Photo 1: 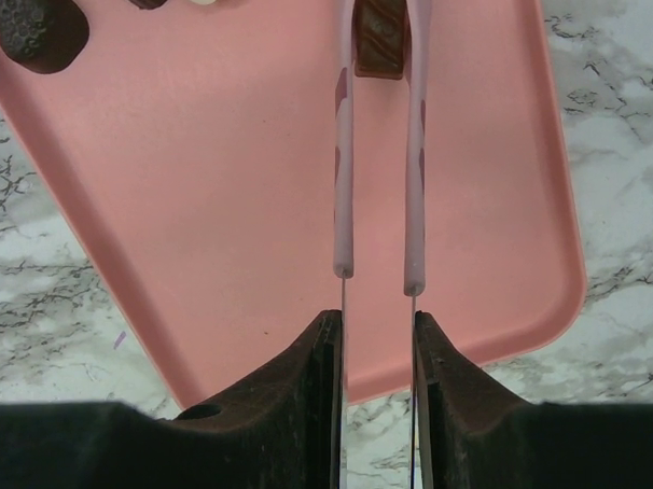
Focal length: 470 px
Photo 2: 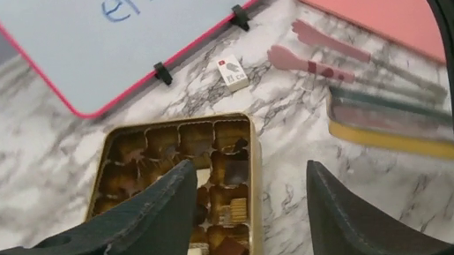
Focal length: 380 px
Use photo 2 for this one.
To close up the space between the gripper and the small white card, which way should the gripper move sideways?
left
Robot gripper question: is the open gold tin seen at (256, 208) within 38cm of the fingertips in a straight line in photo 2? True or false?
true
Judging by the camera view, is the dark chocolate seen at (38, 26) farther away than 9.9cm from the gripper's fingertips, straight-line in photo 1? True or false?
true
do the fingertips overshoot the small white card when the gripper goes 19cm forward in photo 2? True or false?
false
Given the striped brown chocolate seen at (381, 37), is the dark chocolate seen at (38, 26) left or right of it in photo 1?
left
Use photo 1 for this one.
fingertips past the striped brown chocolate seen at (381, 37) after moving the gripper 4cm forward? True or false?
false
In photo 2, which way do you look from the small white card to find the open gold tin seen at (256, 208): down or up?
down
